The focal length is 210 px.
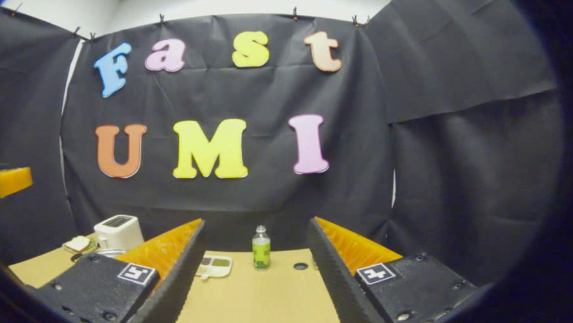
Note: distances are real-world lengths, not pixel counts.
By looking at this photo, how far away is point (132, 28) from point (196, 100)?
835 millimetres

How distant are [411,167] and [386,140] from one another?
22.1 cm

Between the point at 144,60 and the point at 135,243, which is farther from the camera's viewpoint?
the point at 144,60

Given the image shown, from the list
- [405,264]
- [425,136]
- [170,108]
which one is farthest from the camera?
[170,108]

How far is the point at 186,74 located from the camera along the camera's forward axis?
2.896ft

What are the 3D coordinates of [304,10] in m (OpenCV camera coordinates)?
(0.177, -1.147, 1.058)

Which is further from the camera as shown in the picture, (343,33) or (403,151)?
(343,33)

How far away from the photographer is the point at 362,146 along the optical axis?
98.5cm

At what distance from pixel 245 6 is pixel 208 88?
872 mm

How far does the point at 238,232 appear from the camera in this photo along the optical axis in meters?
0.906

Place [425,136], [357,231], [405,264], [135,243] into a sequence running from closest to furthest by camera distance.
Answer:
[405,264] → [135,243] → [425,136] → [357,231]

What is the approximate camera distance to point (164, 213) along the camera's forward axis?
0.841m

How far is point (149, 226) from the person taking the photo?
822 millimetres

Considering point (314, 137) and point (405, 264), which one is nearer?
point (405, 264)

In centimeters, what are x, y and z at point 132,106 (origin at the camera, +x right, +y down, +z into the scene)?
(-76.6, -30.0, 79.8)

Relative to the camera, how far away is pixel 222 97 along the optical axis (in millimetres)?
928

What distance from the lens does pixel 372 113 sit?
3.264ft

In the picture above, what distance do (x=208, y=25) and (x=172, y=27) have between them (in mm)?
237

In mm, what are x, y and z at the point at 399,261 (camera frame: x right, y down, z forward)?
(59, 58, 82)

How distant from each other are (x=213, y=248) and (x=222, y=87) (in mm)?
905

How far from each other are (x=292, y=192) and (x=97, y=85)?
1.271 metres

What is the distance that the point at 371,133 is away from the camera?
0.987 metres

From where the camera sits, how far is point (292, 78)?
0.969m
